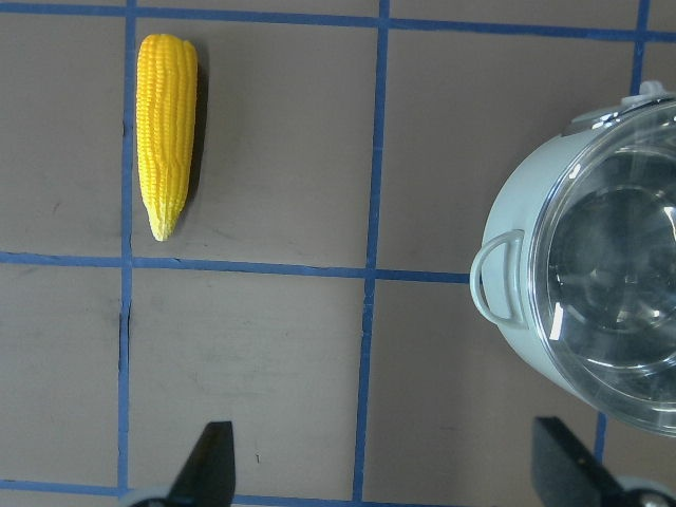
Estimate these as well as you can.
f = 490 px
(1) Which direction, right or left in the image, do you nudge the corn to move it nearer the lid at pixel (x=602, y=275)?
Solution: Right
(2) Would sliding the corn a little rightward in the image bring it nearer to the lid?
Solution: Yes
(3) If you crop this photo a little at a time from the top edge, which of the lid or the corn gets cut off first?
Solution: The corn
